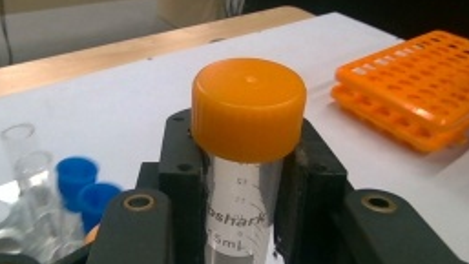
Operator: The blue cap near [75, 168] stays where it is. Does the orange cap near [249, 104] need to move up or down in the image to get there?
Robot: down
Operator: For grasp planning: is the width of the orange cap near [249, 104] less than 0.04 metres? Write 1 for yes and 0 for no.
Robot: 1
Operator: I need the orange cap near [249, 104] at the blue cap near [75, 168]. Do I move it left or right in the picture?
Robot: left
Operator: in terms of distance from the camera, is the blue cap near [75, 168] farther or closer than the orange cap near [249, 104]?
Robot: farther
